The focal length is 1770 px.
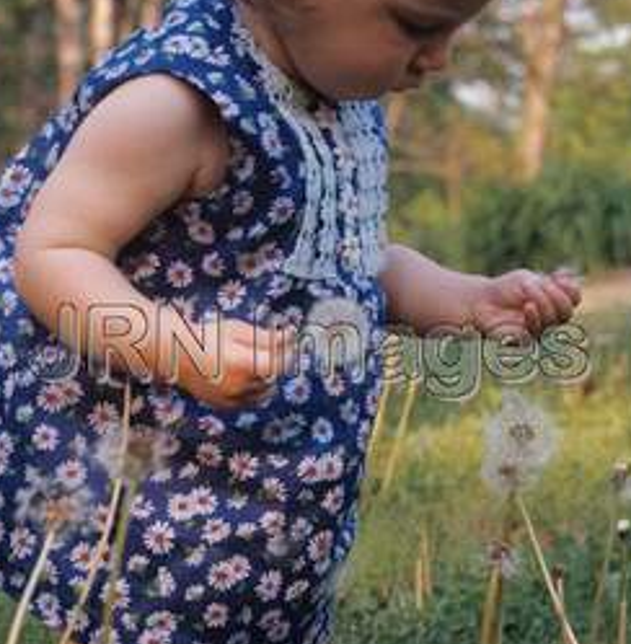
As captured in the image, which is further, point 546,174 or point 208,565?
point 546,174

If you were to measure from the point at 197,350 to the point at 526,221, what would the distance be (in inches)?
407

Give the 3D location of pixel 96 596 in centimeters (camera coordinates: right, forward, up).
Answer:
(-30, 243, -38)

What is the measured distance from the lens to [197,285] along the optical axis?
2413mm

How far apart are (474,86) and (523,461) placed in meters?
15.6

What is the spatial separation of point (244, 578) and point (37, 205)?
1.90 ft

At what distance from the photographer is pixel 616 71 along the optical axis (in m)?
16.1

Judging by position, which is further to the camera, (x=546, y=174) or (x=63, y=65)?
(x=63, y=65)

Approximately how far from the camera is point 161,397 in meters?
2.34

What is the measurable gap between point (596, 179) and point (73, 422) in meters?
10.8

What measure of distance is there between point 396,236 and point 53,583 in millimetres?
11503

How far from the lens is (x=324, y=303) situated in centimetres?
236

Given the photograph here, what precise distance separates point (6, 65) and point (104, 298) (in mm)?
23292

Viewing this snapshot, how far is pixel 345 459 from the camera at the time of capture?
247 centimetres

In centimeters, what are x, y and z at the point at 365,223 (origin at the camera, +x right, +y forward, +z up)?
(7, 263, 15)

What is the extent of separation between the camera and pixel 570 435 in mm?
5568

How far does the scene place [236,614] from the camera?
2.40m

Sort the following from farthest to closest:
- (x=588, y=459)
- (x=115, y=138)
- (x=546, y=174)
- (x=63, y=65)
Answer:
(x=63, y=65) → (x=546, y=174) → (x=588, y=459) → (x=115, y=138)

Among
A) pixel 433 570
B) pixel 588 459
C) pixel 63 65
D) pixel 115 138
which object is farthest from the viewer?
pixel 63 65

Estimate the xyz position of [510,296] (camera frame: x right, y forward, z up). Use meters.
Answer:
(0.28, 2.57, 0.04)

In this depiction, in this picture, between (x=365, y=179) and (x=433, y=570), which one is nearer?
(x=365, y=179)

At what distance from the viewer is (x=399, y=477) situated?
15.8 ft

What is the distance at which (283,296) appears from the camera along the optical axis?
2452mm
